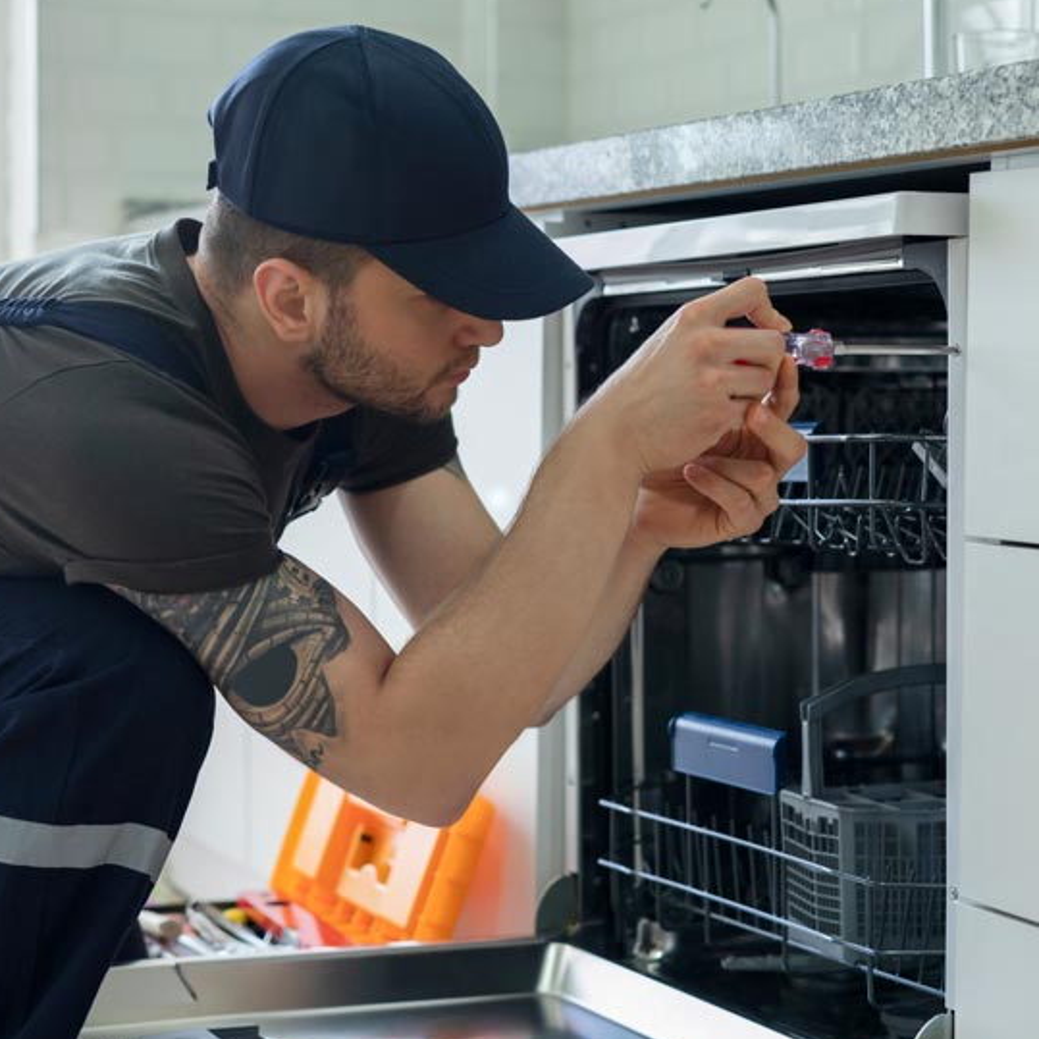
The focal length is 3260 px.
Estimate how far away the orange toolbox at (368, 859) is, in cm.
322.9
